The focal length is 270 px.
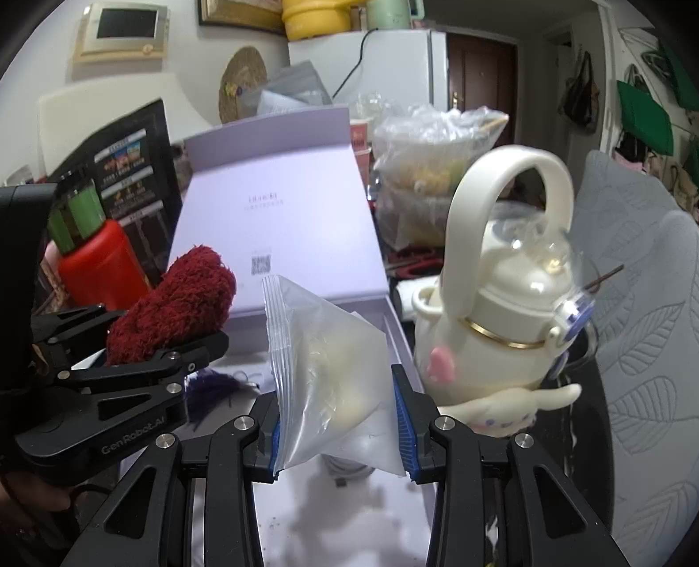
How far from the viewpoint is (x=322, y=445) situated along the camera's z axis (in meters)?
0.081

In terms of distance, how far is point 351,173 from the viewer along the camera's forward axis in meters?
0.298

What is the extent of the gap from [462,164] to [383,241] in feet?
0.523

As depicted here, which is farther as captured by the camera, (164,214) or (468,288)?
(164,214)

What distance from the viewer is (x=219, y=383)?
21.4 centimetres

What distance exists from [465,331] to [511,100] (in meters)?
3.873

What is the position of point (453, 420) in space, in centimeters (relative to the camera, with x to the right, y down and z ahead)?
(3.4, 4.4, 7.6)

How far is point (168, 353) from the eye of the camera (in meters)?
0.115

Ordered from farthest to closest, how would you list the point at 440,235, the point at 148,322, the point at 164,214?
the point at 440,235 → the point at 164,214 → the point at 148,322

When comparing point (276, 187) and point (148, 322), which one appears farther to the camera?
point (276, 187)

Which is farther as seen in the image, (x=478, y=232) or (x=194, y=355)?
(x=194, y=355)

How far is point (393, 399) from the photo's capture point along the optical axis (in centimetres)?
9.8

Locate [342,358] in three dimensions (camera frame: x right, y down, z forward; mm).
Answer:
(-3, 29, 102)

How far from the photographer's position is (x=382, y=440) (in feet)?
0.291

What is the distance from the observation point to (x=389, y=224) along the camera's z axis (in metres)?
0.380

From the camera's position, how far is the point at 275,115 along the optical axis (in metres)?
0.287

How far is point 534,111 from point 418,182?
3214 millimetres

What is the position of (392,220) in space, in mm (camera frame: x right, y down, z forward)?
(60, -89, 373)

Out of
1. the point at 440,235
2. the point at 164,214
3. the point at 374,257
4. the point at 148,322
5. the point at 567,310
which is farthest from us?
the point at 440,235

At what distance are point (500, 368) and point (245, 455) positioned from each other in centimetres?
11.8

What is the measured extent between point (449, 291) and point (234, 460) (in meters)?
0.110

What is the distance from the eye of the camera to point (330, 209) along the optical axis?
27.3cm

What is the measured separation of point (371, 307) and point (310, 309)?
132mm
